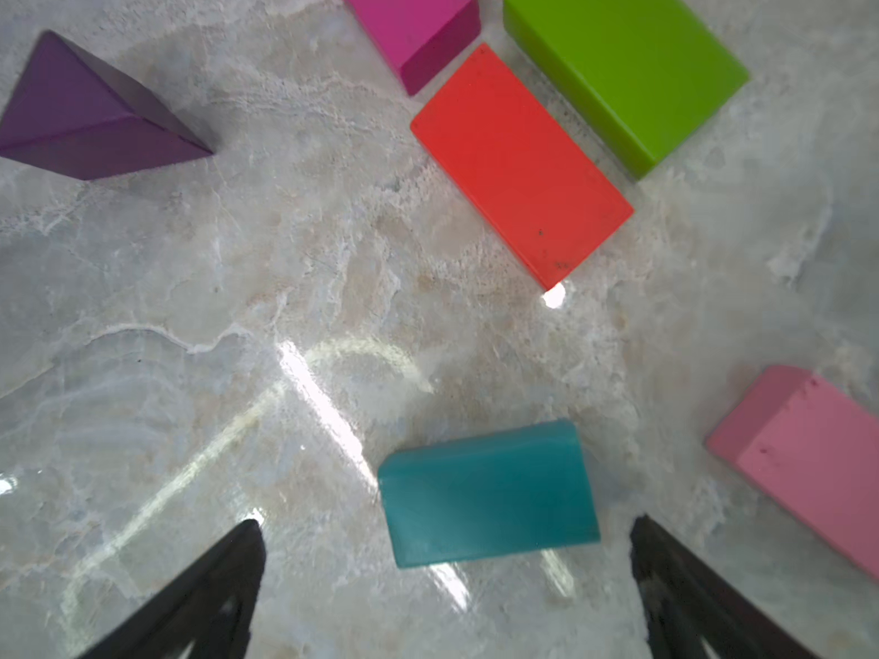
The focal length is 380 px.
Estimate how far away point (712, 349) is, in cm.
11.1
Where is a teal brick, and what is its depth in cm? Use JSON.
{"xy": [488, 492], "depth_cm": 10.9}
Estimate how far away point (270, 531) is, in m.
0.14
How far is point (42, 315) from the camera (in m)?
0.15
